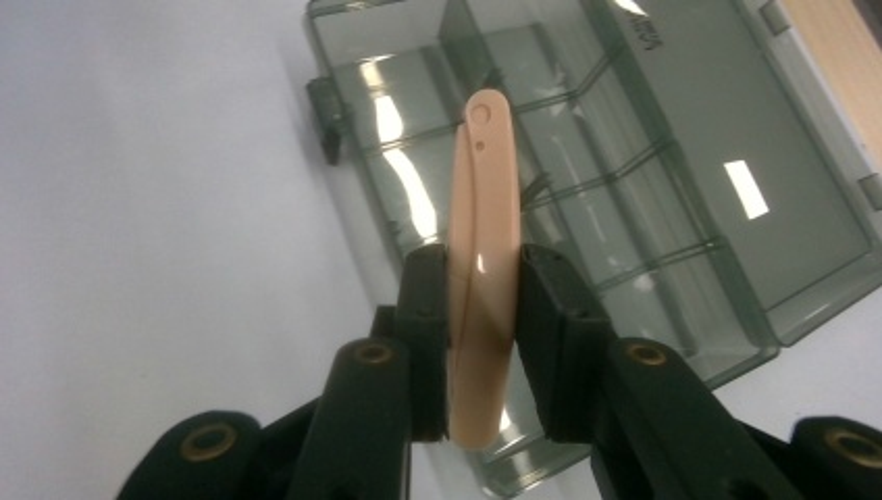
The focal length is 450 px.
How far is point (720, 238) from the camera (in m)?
0.191
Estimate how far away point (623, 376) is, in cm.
6.3
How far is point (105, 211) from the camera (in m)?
0.181
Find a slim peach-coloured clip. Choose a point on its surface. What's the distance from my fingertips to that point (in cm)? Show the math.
Where the fingertips would meet: pixel (475, 276), depth ≈ 11.2 cm
Slim peach-coloured clip: pixel (485, 201), depth ≈ 8.5 cm
Forward = object depth − fingertip depth = 8.5 − 11.2 = -2.7 cm
Right of the fingertips ≈ 0.0 cm
Down from the fingertips ≈ -1.6 cm
Straight-line distance = √(forward² + right² + down²) = √((-2.7)² + 0.0² + (-1.6)²) = 3.1 cm
